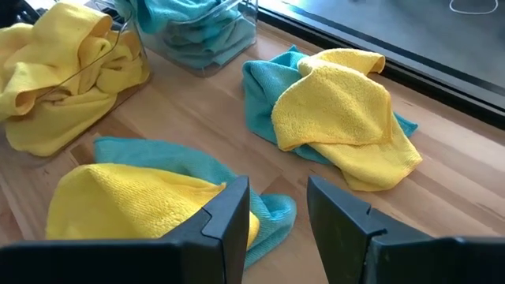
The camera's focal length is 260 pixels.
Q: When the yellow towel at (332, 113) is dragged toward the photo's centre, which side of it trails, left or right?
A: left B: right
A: B
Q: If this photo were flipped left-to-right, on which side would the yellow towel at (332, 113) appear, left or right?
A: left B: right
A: A
